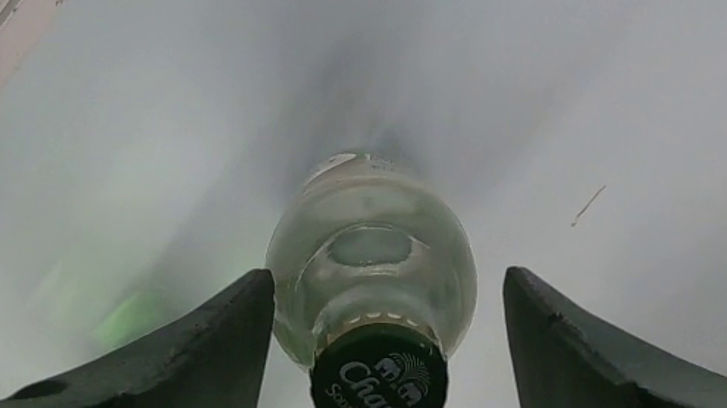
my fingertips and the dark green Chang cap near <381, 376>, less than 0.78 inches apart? no
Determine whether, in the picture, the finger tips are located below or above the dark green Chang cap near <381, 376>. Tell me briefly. The finger tips appear above the dark green Chang cap near <381, 376> in the picture.
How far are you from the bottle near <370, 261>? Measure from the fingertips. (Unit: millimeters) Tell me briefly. The gap between the jaw tips and the bottle near <370, 261> is about 8 millimeters.
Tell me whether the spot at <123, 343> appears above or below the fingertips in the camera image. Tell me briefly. The spot at <123, 343> appears below the fingertips in the camera image.
